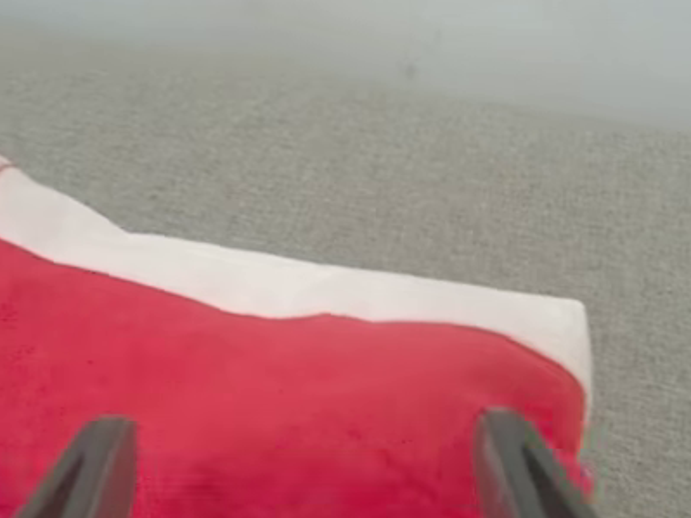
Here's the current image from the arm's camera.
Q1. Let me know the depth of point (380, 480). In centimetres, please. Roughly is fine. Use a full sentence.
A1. Point (380, 480) lies at roughly 15 centimetres from the camera.

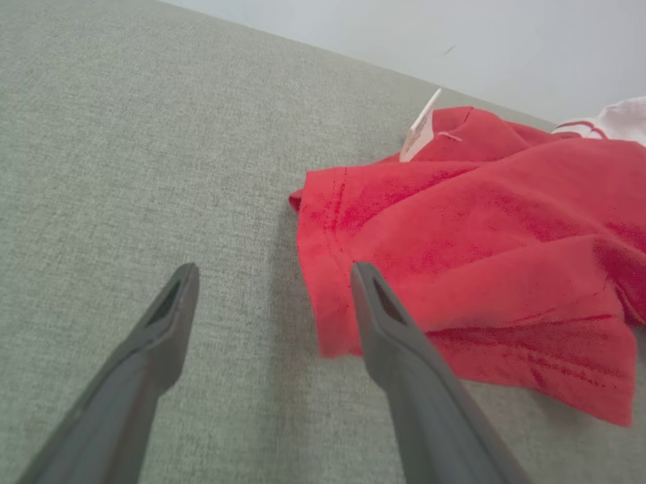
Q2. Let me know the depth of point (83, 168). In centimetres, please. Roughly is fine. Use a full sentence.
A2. Point (83, 168) lies at roughly 16 centimetres from the camera.

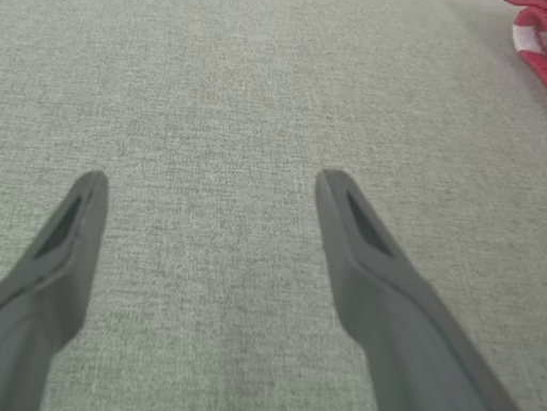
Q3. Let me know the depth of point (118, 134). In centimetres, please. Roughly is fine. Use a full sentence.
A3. Point (118, 134) lies at roughly 20 centimetres from the camera.

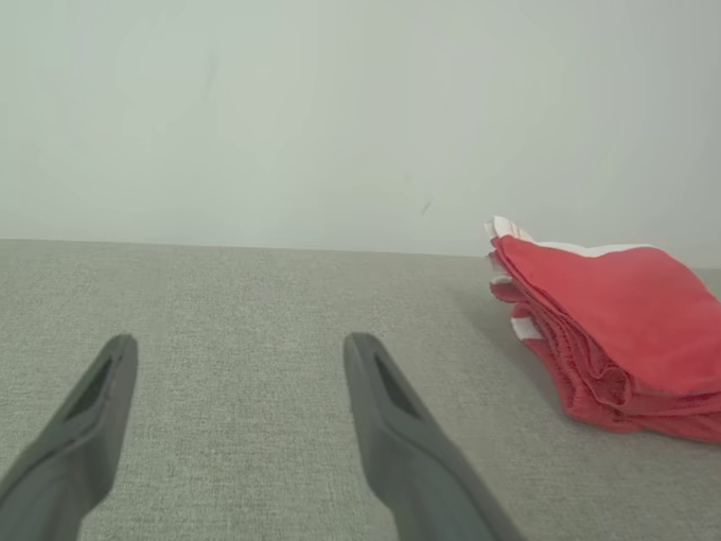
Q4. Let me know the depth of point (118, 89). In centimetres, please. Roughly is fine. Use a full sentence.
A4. Point (118, 89) lies at roughly 54 centimetres from the camera.

